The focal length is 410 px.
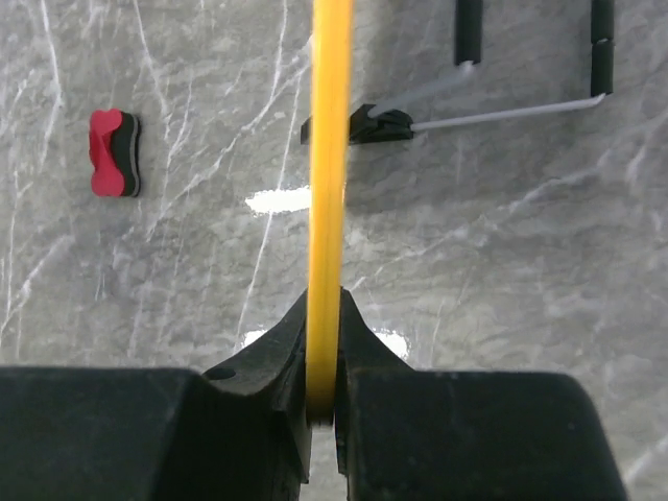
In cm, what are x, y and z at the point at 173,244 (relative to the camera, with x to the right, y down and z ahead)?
(-14.2, -0.3, 34.6)

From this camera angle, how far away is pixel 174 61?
1.087 ft

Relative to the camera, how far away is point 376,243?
0.928 feet

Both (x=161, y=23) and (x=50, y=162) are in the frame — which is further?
(x=50, y=162)

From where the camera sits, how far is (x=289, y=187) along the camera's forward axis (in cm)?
30.3

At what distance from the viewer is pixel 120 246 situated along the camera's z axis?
1.208 feet

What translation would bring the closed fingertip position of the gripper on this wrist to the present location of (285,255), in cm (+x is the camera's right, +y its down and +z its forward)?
(-3.7, -1.3, 15.9)

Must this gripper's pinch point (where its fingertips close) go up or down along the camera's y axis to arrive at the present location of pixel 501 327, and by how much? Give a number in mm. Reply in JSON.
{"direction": "down", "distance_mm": 31}

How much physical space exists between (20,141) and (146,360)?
0.257m

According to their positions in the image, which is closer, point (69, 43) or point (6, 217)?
point (69, 43)

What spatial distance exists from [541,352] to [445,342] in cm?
5.8

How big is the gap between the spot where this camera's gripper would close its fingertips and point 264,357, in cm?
6.6

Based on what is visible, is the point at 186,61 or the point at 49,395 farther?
the point at 186,61

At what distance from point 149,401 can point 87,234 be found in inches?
16.41

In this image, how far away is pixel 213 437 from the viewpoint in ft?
0.129

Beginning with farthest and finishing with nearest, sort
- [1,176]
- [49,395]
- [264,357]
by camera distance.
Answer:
[1,176], [264,357], [49,395]

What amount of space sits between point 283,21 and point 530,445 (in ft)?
1.066

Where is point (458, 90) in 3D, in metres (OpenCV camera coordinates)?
(0.073, -0.099, 0.256)

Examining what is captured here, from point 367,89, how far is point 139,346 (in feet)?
0.971

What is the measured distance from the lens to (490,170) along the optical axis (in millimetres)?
253

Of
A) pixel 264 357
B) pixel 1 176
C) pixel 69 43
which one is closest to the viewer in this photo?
pixel 264 357

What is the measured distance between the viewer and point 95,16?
1.177 ft

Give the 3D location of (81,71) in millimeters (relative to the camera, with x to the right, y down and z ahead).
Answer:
(-237, -161, 369)

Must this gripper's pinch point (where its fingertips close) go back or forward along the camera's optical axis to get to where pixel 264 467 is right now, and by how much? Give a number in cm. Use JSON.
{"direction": "back", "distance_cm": 9.0}

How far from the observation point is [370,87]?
27.6 cm

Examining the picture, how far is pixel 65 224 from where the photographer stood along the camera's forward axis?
39.2cm

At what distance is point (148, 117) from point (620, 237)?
1.175ft
